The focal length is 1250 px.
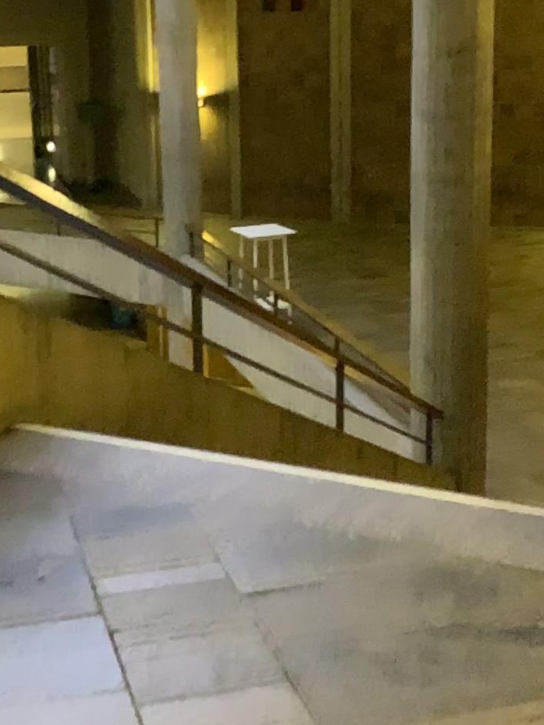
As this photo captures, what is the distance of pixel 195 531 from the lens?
315 centimetres

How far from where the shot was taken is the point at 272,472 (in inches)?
139

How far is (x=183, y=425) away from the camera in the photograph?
4043mm

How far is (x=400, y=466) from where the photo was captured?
144 inches

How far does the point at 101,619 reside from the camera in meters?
2.72

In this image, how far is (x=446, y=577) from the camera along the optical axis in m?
2.90

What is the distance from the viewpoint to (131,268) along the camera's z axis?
469cm

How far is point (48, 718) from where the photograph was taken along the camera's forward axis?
7.71ft
